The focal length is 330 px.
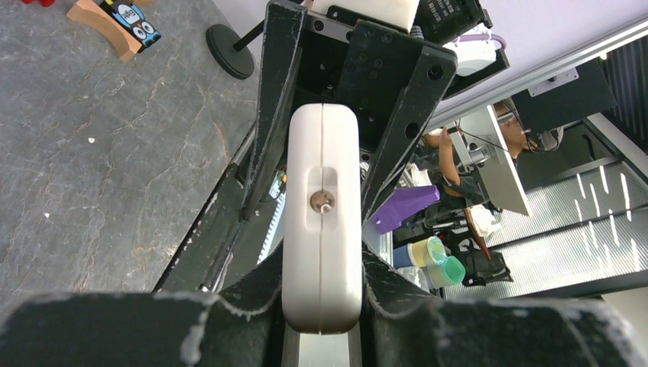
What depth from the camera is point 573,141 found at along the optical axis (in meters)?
3.893

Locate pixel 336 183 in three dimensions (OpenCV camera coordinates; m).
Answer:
(0.002, 0.000, 0.070)

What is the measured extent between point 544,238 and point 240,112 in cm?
441.6

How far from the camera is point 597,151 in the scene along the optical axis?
3.771 metres

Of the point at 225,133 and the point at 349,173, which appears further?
the point at 225,133

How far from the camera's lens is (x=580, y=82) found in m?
0.865

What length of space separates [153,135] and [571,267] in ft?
14.823

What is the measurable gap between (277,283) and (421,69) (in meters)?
0.140

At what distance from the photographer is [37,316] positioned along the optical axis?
0.033m

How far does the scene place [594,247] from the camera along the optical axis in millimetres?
3692

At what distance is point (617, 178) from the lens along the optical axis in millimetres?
3702

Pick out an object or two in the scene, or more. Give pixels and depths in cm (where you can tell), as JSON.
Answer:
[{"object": "monitor", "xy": [500, 172], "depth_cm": 98.1}, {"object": "person", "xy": [452, 157]}]

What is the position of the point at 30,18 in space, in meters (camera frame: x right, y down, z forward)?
(-0.324, -0.179, 0.355)

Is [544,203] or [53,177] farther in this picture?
[544,203]

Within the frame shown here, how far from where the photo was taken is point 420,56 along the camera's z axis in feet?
0.574

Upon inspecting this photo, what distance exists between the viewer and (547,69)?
753mm

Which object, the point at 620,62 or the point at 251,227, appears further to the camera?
the point at 620,62

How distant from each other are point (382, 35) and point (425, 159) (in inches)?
57.32
